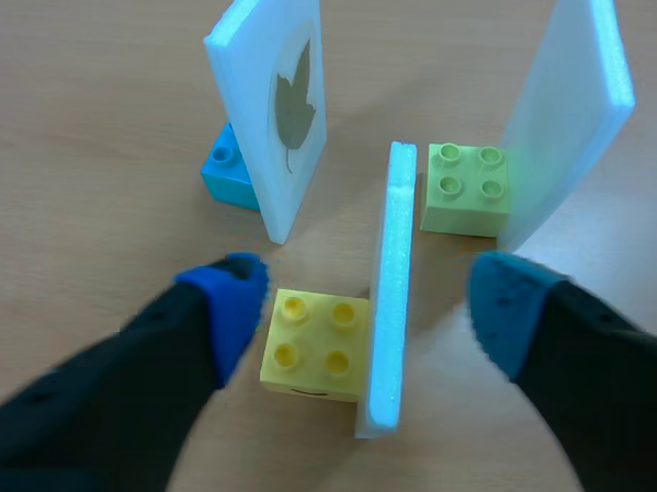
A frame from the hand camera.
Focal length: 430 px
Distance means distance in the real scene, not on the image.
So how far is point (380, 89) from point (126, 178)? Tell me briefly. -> The Euclidean distance from point (380, 89) to point (126, 178) measures 4.9 inches.
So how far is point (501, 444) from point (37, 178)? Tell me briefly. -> The Euclidean distance from point (501, 444) to point (37, 178) measures 8.4 inches.
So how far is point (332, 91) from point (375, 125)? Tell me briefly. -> The Euclidean distance from point (332, 91) to point (375, 125) measures 1.1 inches.
